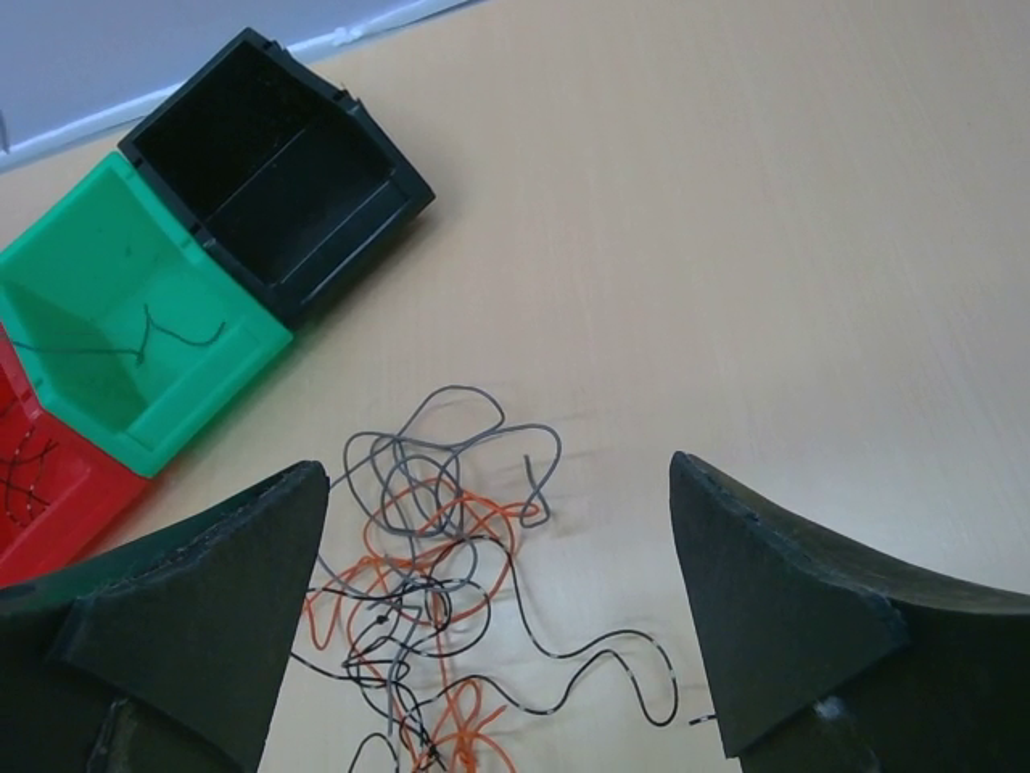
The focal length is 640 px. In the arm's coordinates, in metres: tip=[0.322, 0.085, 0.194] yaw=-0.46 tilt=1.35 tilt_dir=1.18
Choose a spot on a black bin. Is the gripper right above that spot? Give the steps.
Black bin: at (269, 161)
Spot straight below the gripper: (622, 586)
Offset right in the picture ≈ -0.231 m
Offset up in the picture ≈ 0.315 m
Picture right, in the arm's axes = (cos(yaw), sin(yaw)) = (cos(-0.46), sin(-0.46)) = (0.896, -0.444)
Picture up, in the arm's axes = (-sin(yaw), cos(yaw)) = (0.444, 0.896)
Move = offset right × picture right + offset up × picture up = -0.231 × (0.896, -0.444) + 0.315 × (0.444, 0.896) = (-0.067, 0.385) m
Goal = tip + move = (0.322, 0.085) + (-0.067, 0.385) = (0.255, 0.470) m
Length of the move = √((-0.067)² + 0.385²) = 0.391 m
Lined up (within 0.02 m)? 0.391 ≥ 0.02, so no
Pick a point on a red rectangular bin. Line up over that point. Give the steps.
Red rectangular bin: at (55, 532)
Spot straight below the gripper: (622, 586)
Offset right in the picture ≈ -0.312 m
Offset up in the picture ≈ 0.042 m
Picture right, in the arm's axes = (cos(yaw), sin(yaw)) = (cos(-0.46), sin(-0.46)) = (0.896, -0.444)
Picture up, in the arm's axes = (-sin(yaw), cos(yaw)) = (0.444, 0.896)
Move = offset right × picture right + offset up × picture up = -0.312 × (0.896, -0.444) + 0.042 × (0.444, 0.896) = (-0.261, 0.176) m
Goal = tip + move = (0.322, 0.085) + (-0.261, 0.176) = (0.061, 0.261) m
Length of the move = √((-0.261)² + 0.176²) = 0.315 m
Lined up already (within 0.02 m)? 0.315 ≥ 0.02, so no
